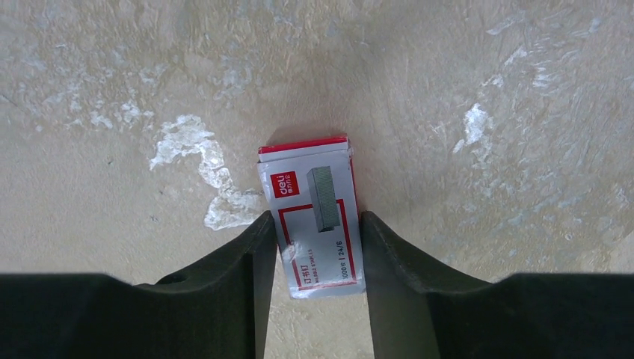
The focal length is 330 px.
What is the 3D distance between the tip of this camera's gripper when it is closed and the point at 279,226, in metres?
0.021

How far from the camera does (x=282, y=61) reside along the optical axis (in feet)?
0.418

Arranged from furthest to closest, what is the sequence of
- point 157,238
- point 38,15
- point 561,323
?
point 157,238 → point 38,15 → point 561,323

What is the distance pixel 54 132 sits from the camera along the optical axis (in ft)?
0.456

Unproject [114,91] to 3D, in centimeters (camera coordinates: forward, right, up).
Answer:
(13.2, -8.6, 3.8)

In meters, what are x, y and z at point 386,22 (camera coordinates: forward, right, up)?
(0.122, 0.024, 0.061)

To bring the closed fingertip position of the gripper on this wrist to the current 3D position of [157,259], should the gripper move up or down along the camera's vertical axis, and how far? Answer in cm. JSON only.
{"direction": "down", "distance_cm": 2.3}

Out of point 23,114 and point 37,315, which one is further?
point 23,114

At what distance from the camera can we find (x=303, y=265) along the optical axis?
5.63 inches

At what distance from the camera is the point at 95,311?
0.108ft

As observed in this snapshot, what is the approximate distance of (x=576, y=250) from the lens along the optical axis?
15.8 cm

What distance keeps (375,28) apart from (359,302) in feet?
0.429

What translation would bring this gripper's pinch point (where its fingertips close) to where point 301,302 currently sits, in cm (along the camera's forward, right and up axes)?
(2.2, -1.0, -4.7)

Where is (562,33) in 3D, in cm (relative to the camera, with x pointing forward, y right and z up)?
(12.2, 9.1, 5.8)

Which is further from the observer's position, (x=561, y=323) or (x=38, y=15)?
(x=38, y=15)

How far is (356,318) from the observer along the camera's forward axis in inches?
6.93

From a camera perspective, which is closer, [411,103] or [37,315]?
[37,315]

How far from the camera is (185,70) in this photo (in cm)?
12.9

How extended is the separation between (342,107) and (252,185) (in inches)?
2.08

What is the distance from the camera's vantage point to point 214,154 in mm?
142

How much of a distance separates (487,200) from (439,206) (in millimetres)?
22

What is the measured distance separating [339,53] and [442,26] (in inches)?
1.57

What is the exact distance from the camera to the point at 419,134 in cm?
13.8

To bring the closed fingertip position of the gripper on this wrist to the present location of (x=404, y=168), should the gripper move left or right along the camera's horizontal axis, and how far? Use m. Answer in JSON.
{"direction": "right", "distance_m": 0.037}

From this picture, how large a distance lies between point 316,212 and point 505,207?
0.089 meters

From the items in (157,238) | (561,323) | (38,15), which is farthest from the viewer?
(157,238)

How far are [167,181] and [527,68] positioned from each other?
0.159 m
